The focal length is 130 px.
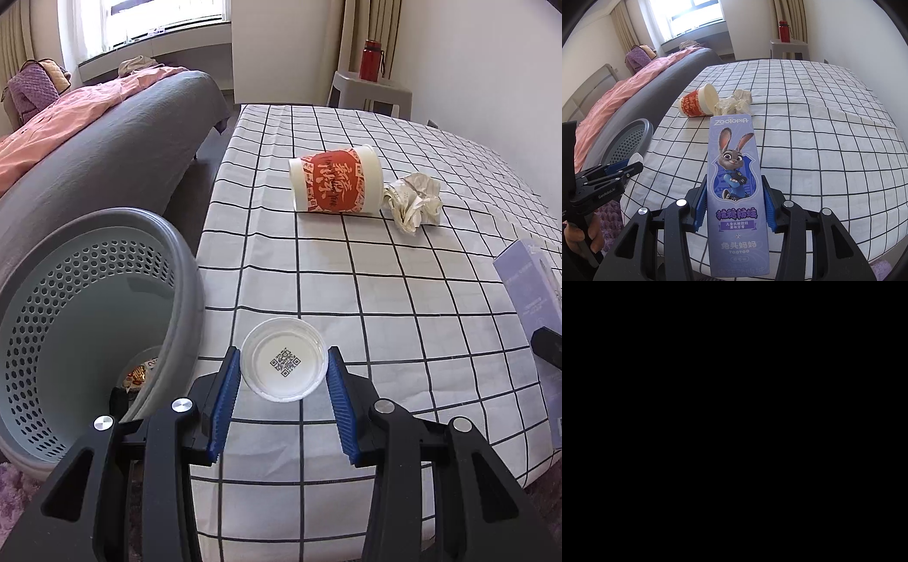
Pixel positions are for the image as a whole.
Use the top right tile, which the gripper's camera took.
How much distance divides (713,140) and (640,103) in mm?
584

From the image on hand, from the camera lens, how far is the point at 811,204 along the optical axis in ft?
0.46

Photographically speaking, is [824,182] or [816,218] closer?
[816,218]

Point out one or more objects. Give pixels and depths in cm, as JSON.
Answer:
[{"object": "purple toothpaste box", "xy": [735, 195], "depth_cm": 9.4}]

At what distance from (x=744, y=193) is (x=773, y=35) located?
1.88 meters

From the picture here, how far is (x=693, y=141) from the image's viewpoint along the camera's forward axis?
0.26 m

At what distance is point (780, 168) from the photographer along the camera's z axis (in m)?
0.18

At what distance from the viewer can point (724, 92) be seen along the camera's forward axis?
0.36m

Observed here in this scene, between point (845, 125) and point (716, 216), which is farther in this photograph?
point (845, 125)

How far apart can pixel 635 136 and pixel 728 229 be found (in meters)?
0.49

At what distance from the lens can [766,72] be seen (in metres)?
0.40

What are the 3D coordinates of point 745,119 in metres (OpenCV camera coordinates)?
(0.010, -0.025, 0.130)

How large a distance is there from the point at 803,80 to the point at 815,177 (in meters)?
0.31

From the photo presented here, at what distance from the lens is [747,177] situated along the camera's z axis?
0.10 meters

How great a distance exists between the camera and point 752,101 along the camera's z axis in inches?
11.60

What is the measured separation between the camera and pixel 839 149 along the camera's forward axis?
0.580ft

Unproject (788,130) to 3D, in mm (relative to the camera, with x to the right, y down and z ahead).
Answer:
(95, -25, 225)

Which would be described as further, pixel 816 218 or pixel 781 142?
pixel 781 142
